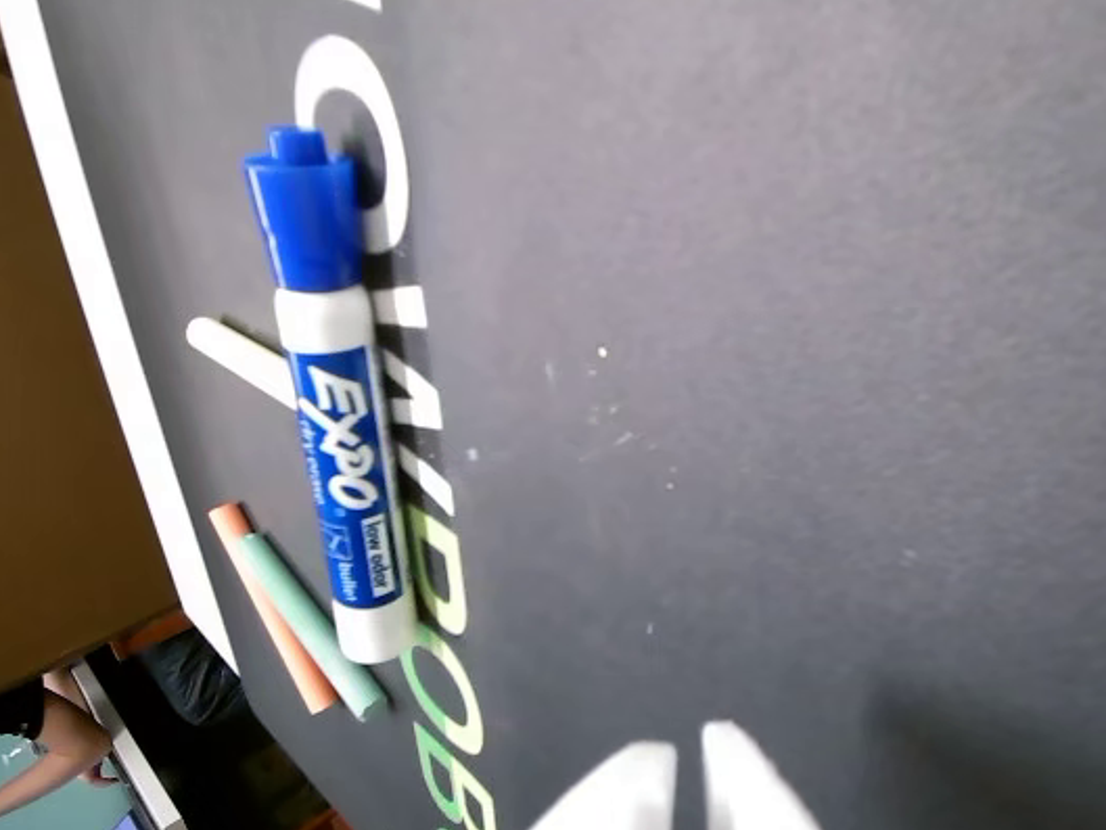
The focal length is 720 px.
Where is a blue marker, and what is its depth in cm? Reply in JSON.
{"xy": [302, 189], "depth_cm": 12.8}
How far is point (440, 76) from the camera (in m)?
0.113
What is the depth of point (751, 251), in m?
0.086
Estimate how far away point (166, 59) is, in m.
0.180
